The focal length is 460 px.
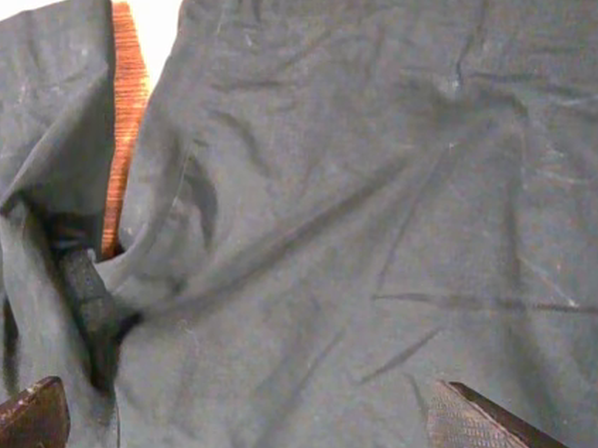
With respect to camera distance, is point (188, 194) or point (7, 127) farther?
point (7, 127)

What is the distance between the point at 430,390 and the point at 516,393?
0.039 m

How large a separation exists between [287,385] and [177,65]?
193 mm

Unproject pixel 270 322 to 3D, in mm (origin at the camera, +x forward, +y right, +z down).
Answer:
(249, -16, 54)

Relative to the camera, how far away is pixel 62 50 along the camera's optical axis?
0.281m

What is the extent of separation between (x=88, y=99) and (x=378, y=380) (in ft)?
0.769

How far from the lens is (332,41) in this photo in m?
0.251

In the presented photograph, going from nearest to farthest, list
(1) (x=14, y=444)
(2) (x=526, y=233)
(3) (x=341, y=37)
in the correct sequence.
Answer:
(1) (x=14, y=444) < (2) (x=526, y=233) < (3) (x=341, y=37)

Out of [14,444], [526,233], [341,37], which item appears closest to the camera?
[14,444]

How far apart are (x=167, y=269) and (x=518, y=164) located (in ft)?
0.632

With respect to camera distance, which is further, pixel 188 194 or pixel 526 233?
pixel 188 194

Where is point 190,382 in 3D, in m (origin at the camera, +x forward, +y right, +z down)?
(0.255, -0.062, 0.090)

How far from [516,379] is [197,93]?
22.5cm

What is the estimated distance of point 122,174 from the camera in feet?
0.886

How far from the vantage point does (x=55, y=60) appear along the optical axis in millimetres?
281

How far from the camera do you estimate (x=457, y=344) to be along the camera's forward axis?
23.2cm

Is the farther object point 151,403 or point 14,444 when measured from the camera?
point 151,403

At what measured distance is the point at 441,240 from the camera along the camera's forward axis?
236 mm

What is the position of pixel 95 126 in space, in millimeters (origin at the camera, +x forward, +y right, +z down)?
(271, -125, -60)

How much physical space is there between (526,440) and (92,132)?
271 millimetres

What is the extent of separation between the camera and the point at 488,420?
7.7cm

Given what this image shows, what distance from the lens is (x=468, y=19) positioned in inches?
9.41

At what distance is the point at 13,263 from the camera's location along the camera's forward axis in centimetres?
26.2
